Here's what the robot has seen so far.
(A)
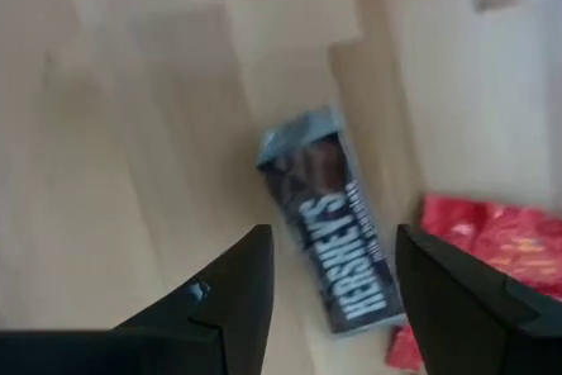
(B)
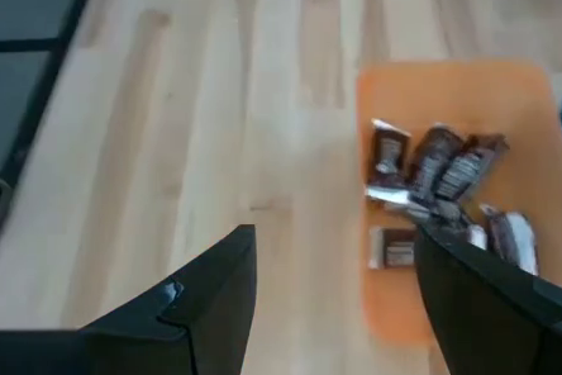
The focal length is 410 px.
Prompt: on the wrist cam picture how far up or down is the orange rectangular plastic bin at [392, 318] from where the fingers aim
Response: down: 0.126 m

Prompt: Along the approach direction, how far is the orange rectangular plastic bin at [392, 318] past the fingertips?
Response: 0.123 m

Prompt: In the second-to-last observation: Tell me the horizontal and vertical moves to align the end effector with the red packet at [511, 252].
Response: right: 0.069 m / down: 0.029 m

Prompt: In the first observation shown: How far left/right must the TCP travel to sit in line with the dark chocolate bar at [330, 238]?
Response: left: 0.003 m

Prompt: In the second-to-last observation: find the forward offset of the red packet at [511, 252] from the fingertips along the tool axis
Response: 0.045 m

